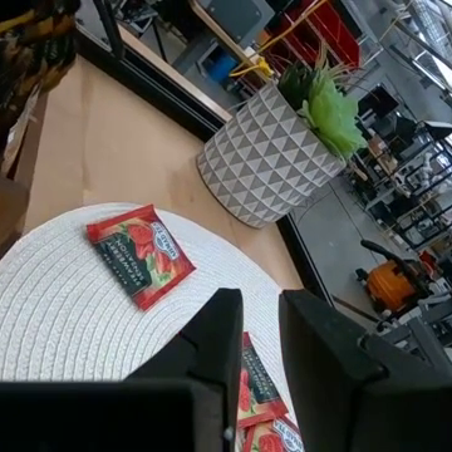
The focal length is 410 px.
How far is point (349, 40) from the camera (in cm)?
409.8
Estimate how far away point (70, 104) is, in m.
0.350
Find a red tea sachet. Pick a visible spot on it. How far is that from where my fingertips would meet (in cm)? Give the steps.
Where the fingertips would meet: at (259, 297), depth ~ 10.9 cm
Red tea sachet: at (136, 245), depth ~ 28.1 cm
Forward = object depth - fingertip depth = 28.1 - 10.9 = 17.2 cm
Right of the fingertips ~ -6.9 cm
Down from the fingertips ~ -0.7 cm
Straight-line distance = sqrt(forward**2 + right**2 + down**2) = sqrt(17.2**2 + (-6.9)**2 + (-0.7)**2) = 18.5 cm
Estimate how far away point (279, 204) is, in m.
0.456
